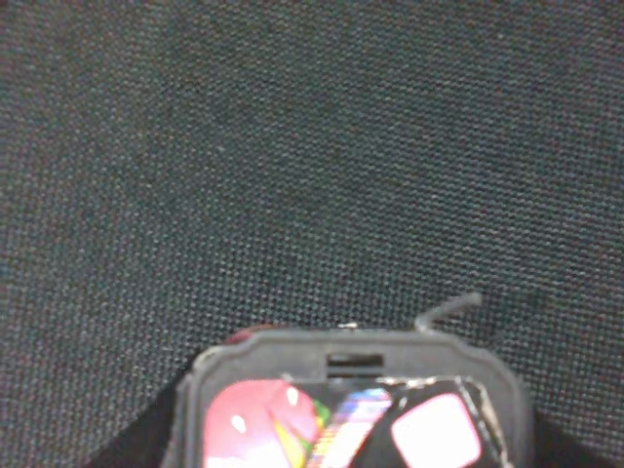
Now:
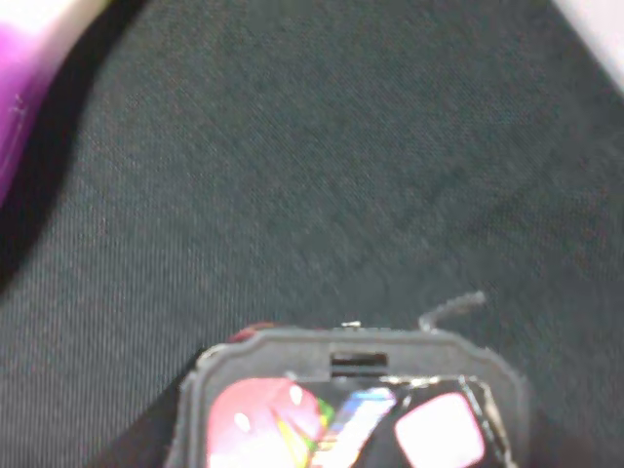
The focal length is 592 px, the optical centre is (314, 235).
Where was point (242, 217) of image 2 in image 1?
[182, 323]
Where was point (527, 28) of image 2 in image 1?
out of view
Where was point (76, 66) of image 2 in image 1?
out of view
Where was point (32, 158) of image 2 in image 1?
out of view
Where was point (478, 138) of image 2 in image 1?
[589, 238]
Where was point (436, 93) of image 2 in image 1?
[528, 155]
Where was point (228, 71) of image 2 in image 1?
[192, 74]
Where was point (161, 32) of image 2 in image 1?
out of view
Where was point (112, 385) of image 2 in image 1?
out of view
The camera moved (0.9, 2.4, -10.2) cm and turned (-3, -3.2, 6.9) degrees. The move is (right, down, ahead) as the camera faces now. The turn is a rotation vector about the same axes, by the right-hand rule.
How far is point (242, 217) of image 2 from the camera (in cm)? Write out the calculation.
Match in image 1: (182, 323)
Lens distortion: small
With the camera's turn undone = (182, 323) rotated by (3, 3.2, -6.9) degrees = (226, 304)
Parallax in y = 304 - 217 = 87 px
Pixels from centre = 304 - 235 = 69 px
Depth = (focal length × move down - pixels from centre × move ahead) / parallax = (592 × 2.4 - 69 × (-10.2)) / 87 = (1420.8 - (-703.8)) / 87 = 2124.6 / 87 = 24.4 cm
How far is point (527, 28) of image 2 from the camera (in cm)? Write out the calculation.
Match in image 1: out of view, so can't triangulate
Estimated depth ≈ 25.1 cm
